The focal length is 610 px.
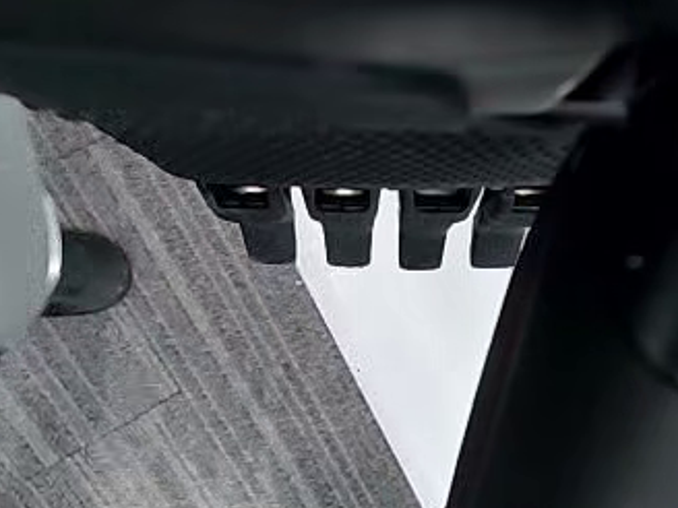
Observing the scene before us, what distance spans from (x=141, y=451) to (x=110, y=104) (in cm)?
53.7

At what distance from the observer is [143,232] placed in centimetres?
55.5

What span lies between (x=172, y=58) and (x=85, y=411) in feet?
1.775

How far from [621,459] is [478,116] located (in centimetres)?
3.6

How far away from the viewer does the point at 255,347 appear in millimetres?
577

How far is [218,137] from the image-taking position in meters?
0.077

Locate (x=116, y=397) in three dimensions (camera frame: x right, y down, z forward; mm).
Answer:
(-191, 126, 539)

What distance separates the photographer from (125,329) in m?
0.545

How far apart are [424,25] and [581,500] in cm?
3.5

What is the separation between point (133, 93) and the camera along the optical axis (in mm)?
60

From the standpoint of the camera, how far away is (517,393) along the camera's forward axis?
0.141 ft

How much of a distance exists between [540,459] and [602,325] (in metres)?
0.010

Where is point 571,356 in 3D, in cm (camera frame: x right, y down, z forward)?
(1.5, 0.7, 3.9)

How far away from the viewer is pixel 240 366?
22.51 inches

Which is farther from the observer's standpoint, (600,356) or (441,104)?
(441,104)

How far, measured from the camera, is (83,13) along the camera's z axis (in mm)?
49

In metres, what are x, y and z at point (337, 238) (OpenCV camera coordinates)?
(0.000, -0.003, 0.153)

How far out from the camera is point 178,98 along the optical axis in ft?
0.201

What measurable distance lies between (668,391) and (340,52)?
3.4 cm
